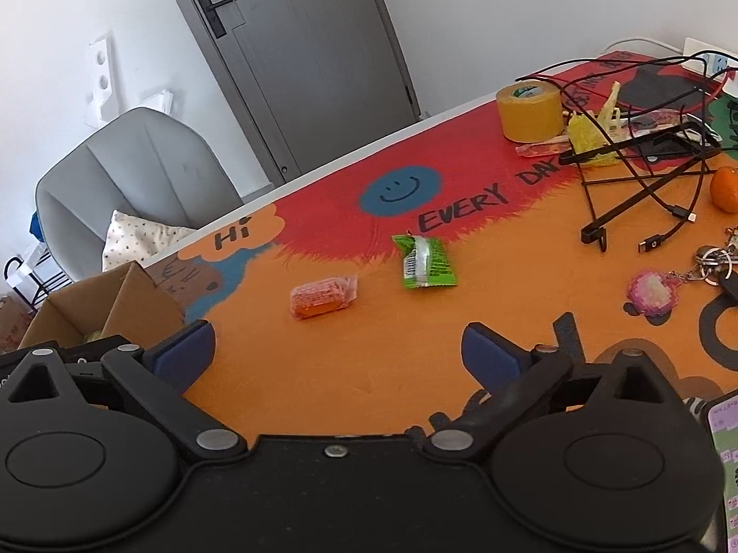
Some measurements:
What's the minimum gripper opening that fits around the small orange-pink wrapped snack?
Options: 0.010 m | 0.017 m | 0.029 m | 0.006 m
0.029 m
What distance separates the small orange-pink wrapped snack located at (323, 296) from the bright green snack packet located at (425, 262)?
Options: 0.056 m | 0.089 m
0.089 m
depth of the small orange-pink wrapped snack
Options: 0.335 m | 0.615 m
0.335 m
